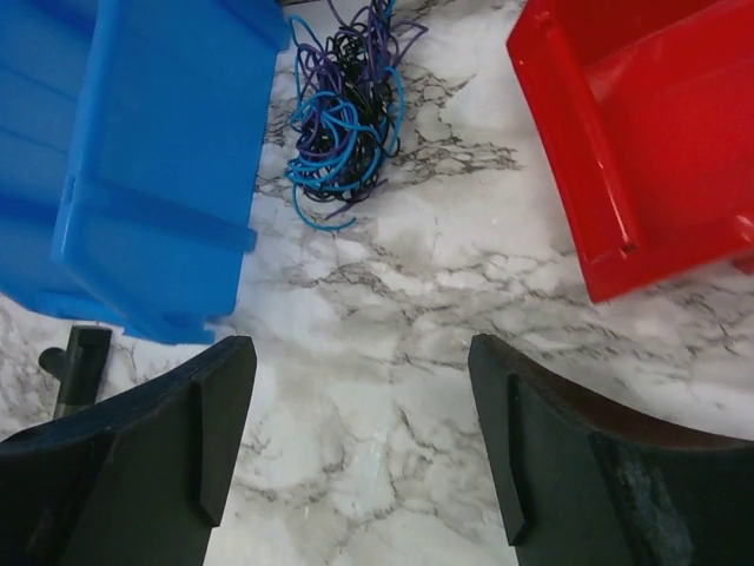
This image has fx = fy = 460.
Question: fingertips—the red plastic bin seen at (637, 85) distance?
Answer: approximately 16.4 centimeters

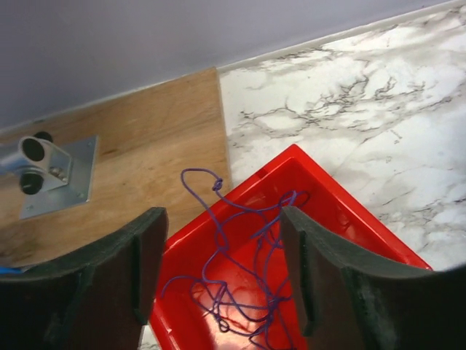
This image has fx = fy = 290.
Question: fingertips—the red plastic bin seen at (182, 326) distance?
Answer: approximately 12.8 centimeters

